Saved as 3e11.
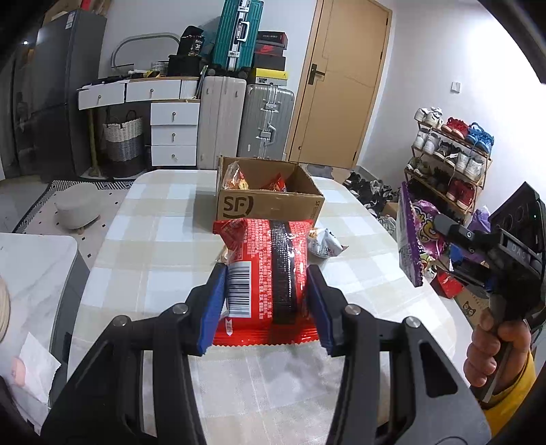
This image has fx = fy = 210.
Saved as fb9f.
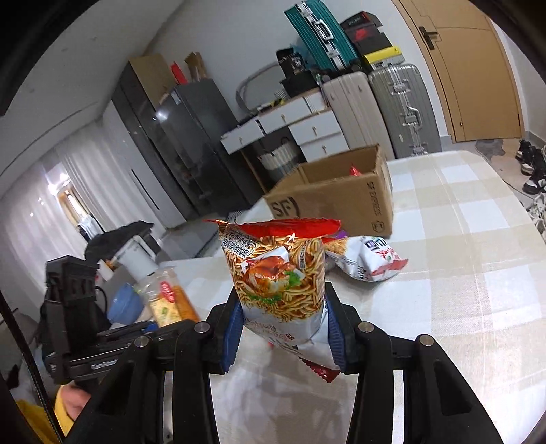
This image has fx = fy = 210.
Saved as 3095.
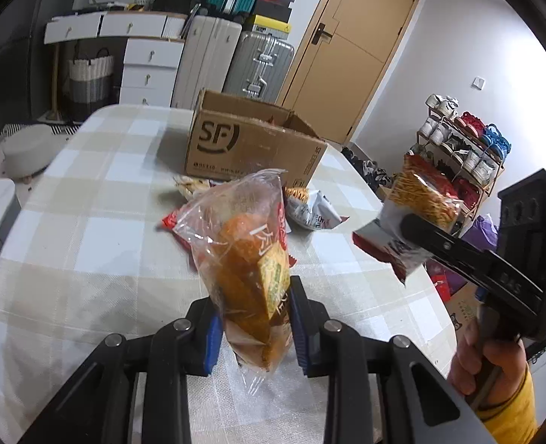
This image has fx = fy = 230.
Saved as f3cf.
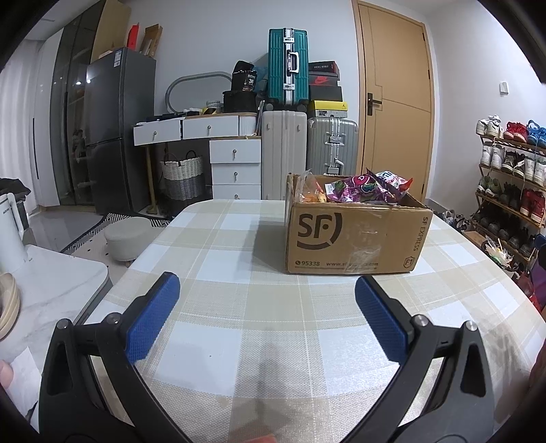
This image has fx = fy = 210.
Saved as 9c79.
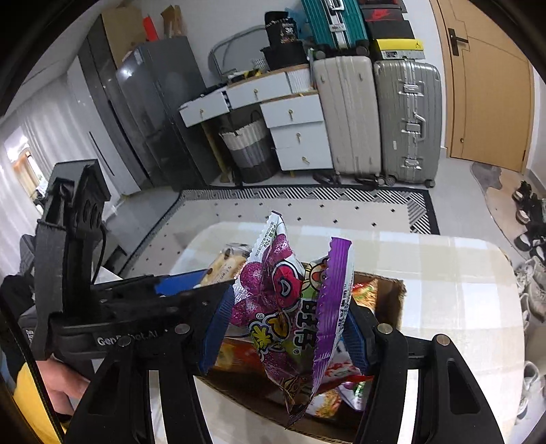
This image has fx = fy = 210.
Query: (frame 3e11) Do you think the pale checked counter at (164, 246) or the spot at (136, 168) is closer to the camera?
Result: The pale checked counter at (164, 246)
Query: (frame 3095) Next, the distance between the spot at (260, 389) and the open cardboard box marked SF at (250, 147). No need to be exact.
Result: 0.3 meters
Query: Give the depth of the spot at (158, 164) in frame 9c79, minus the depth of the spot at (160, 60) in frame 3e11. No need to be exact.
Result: 0.6 meters
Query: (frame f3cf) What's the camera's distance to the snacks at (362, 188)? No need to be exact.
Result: 0.3 meters
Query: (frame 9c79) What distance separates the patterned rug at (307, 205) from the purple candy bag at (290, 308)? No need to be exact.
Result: 1.3 meters
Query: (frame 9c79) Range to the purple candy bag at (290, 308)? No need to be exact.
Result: 0.1 meters
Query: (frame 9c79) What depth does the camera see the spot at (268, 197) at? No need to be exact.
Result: 1.5 meters
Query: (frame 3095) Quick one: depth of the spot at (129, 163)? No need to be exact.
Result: 0.3 meters
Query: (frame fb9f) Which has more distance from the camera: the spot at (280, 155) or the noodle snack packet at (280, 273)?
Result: The spot at (280, 155)
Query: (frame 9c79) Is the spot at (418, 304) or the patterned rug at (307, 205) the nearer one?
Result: The spot at (418, 304)
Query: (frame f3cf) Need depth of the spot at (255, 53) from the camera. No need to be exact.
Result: 1.6 meters
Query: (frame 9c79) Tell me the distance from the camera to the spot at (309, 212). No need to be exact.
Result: 1.3 meters
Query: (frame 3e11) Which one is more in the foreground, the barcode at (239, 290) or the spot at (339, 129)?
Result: The barcode at (239, 290)
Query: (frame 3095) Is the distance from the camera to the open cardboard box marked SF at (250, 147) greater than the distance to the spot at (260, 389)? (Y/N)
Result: Y
